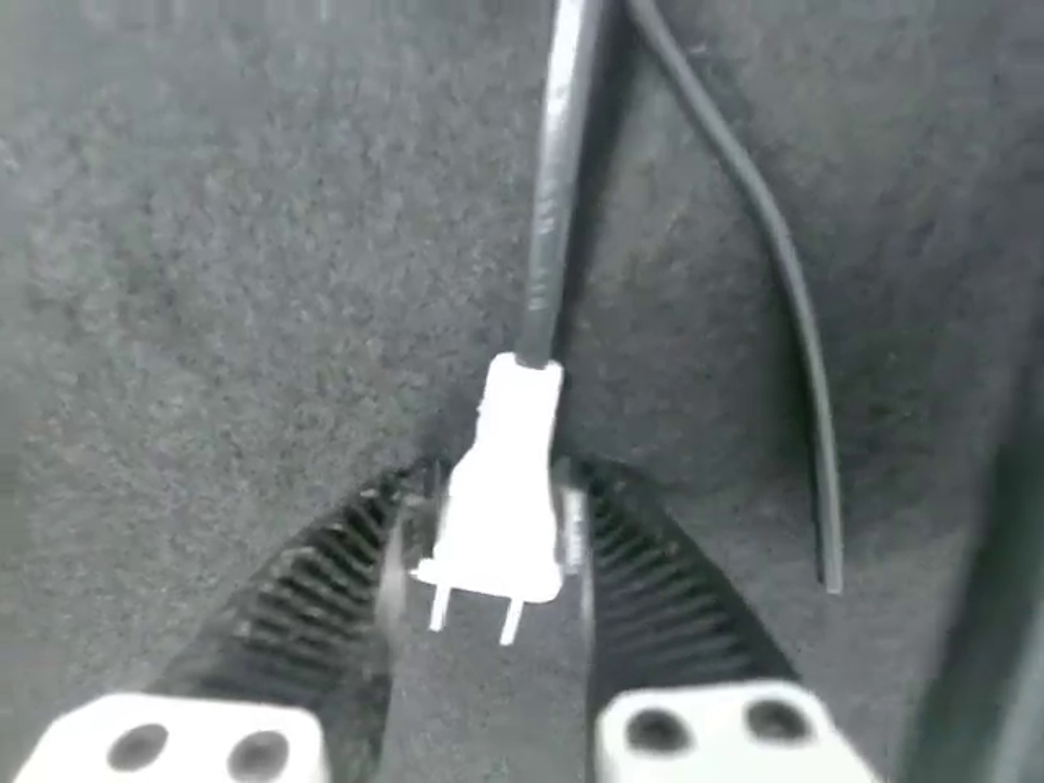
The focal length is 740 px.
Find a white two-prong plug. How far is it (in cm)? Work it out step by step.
Pixel: (498, 526)
Edges: (448, 480), (555, 519)
Span in the image = sqrt((555 - 448)^2 + (519 - 480)^2) = 114 px
Real span ≈ 1.8 cm
Depth = focal length * real span / span in the image = 740 * 1.8 / 114 = 11.7 cm
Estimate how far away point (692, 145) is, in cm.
9.3
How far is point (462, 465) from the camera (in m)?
0.116
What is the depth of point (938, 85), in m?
0.088
